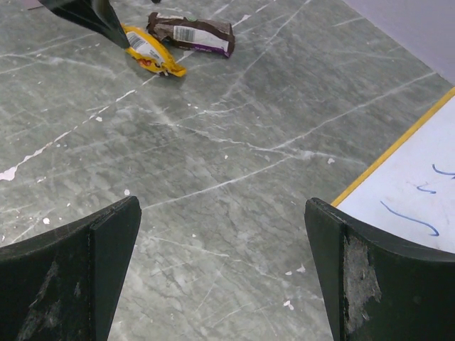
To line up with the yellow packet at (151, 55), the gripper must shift left.
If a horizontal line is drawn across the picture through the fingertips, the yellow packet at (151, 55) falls above it.
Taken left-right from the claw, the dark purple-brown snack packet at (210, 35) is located 31 mm left.
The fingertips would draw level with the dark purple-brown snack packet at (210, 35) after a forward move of 330 mm.
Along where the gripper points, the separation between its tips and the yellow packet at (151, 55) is 270 mm.
